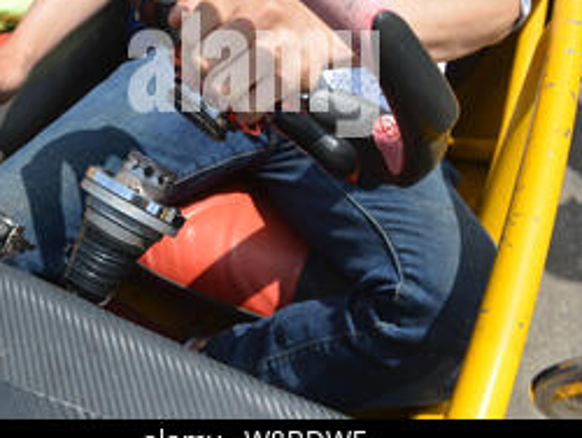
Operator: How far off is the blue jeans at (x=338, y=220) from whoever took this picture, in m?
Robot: Seen from the camera, the blue jeans at (x=338, y=220) lies at a depth of 1.141 m.
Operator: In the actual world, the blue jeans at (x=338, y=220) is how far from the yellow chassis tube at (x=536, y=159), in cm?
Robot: Between the blue jeans at (x=338, y=220) and the yellow chassis tube at (x=536, y=159), the distance is 25.3 cm.
